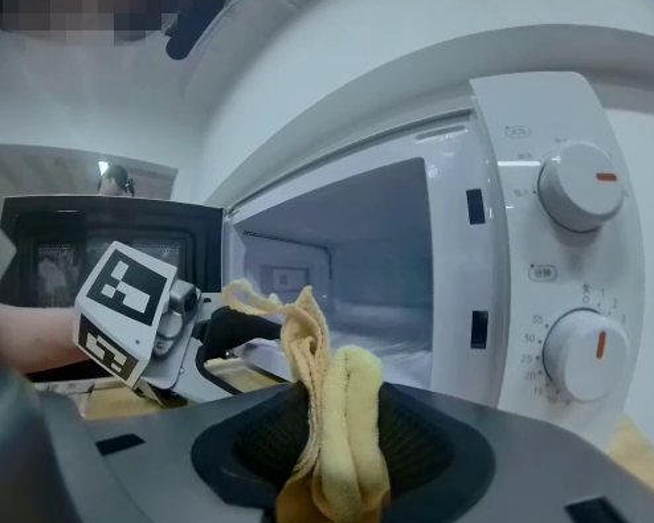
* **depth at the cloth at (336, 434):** 72 mm
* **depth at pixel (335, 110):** 666 mm
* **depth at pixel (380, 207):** 241 mm
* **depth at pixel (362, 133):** 692 mm
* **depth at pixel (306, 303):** 104 mm
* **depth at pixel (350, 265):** 482 mm
